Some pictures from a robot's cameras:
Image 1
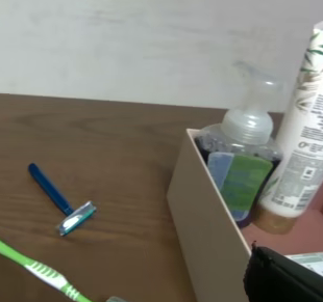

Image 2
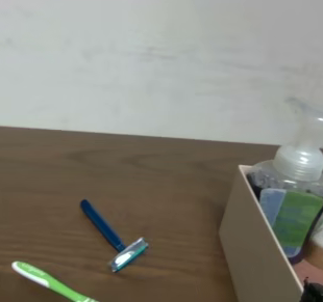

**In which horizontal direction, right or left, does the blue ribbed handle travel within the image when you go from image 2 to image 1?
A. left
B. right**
A

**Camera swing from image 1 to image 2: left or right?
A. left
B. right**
A

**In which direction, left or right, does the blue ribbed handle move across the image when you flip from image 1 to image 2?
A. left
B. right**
B

